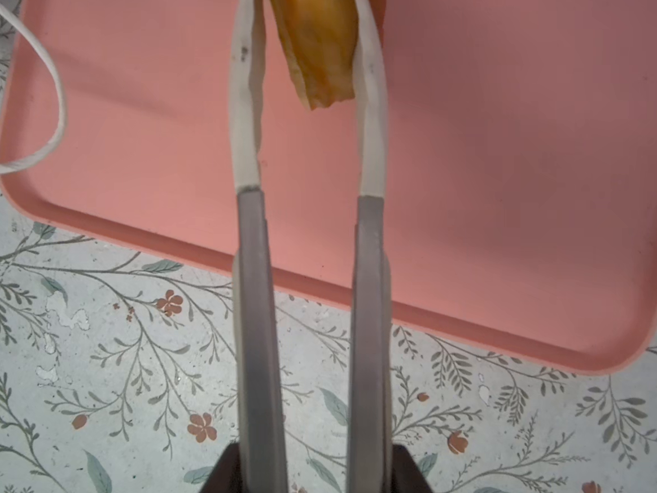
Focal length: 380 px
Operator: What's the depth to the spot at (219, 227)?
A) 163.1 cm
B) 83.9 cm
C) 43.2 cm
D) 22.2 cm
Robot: D) 22.2 cm
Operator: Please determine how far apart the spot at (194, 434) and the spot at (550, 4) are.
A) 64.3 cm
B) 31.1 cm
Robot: B) 31.1 cm
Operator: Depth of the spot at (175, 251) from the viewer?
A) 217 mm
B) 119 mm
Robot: A) 217 mm
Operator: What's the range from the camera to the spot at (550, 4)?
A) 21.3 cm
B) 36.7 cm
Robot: A) 21.3 cm
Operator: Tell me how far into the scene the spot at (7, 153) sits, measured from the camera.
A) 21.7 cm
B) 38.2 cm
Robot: A) 21.7 cm
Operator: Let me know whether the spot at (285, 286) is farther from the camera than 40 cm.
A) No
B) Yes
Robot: A) No
